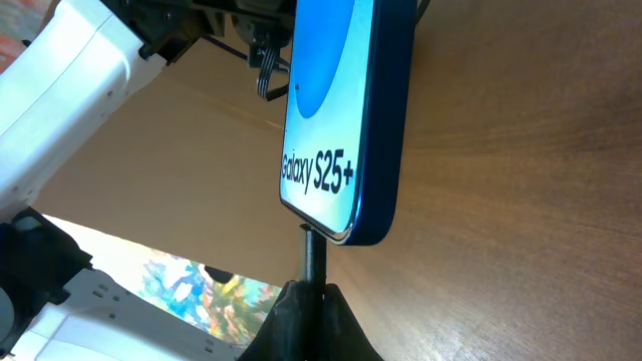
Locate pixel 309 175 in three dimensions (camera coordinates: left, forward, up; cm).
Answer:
(0.2, 8.1, 0.1)

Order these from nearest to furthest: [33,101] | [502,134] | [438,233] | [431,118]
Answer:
[33,101]
[502,134]
[438,233]
[431,118]

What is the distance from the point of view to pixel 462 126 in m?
0.434

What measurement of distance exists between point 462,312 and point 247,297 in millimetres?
2011

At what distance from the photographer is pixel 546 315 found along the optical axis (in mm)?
251

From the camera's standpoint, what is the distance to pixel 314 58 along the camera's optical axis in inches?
3.49

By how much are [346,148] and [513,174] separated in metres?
0.329

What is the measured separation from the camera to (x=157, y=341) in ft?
0.873

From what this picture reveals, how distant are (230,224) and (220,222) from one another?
25mm

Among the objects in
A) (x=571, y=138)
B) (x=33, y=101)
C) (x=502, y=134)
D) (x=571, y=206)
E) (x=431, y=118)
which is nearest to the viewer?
(x=33, y=101)

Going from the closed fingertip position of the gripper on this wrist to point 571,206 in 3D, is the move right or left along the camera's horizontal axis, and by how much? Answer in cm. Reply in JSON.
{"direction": "right", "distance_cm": 20.6}

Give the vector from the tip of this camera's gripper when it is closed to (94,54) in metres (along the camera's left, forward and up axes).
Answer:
(0.146, 0.116, 0.116)

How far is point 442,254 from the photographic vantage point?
38.1 centimetres

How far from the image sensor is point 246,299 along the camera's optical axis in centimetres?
213.1

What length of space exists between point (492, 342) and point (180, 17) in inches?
14.11

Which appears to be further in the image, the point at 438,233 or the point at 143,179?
the point at 143,179

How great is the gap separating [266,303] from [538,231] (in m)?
2.117

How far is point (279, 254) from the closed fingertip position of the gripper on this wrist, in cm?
79.9

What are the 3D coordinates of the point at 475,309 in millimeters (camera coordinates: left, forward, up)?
(-152, 311, -125)

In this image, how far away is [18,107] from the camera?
0.206 meters

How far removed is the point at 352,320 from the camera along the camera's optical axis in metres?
0.069

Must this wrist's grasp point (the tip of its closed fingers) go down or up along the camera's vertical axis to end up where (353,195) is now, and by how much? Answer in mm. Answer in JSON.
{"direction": "up", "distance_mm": 32}

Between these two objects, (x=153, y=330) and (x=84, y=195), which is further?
(x=84, y=195)

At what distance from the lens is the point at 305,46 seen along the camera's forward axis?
3.88 inches

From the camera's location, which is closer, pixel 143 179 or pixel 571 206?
pixel 571 206

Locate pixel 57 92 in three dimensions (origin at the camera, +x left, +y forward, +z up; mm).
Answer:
(170, 211, 57)

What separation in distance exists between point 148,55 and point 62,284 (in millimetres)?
191
